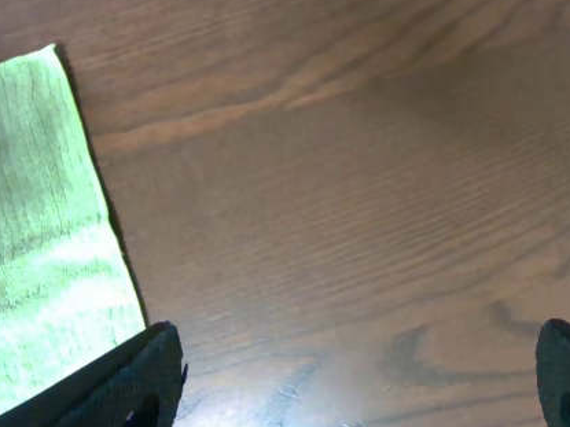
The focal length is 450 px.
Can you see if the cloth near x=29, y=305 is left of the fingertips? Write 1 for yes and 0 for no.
1
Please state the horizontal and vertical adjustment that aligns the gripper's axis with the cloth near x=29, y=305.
Left by 23.1 centimetres, then down by 13.3 centimetres.
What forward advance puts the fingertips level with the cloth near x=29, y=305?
~17.8 centimetres.
